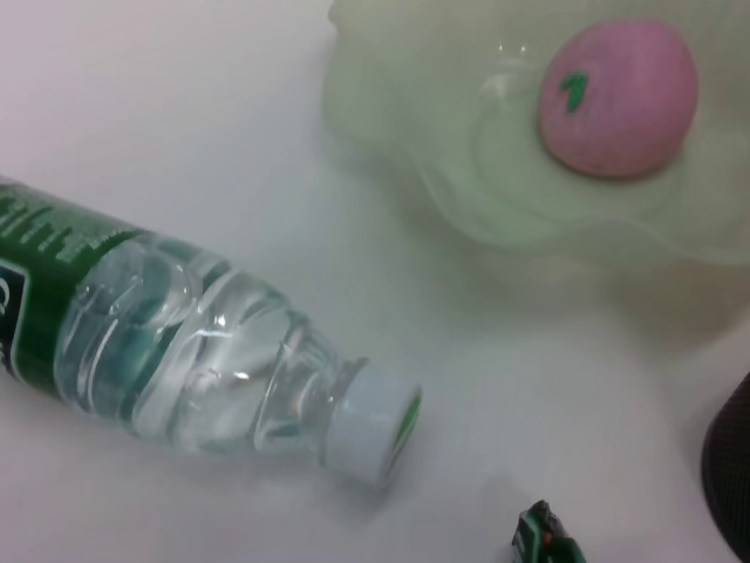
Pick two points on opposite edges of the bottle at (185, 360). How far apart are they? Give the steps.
Real size: about 5.5 cm
Opposite edges: (158, 438), (222, 259)
Apparent size = sqrt((222 - 158)^2 + (438 - 259)^2) = 190 px
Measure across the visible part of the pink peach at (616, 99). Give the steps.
Real size: about 6.2 cm
Opposite edges: (538, 99), (697, 99)
Apparent size = 697 - 538 = 159 px
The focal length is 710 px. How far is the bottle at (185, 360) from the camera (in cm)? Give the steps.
Distance from the camera = focal length * real size / apparent size = 710 * 5.5 / 190 = 20.6 cm
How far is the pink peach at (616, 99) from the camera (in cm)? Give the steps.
Distance from the camera = focal length * real size / apparent size = 710 * 6.2 / 159 = 27.7 cm
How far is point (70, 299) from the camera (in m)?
0.200
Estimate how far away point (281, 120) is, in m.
0.335
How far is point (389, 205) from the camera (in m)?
0.300
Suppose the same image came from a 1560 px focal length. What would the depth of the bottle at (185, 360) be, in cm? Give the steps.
Distance from the camera = focal length * real size / apparent size = 1560 * 5.5 / 190 = 45.2 cm
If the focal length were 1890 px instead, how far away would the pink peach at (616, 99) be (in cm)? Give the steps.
Distance from the camera = focal length * real size / apparent size = 1890 * 6.2 / 159 = 73.7 cm
